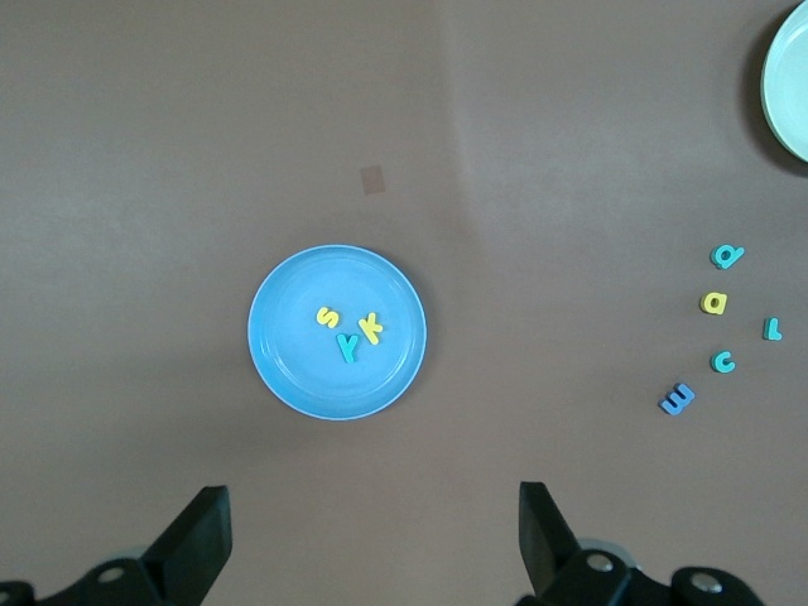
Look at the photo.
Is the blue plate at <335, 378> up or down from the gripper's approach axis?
down

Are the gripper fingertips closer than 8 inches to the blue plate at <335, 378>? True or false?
false

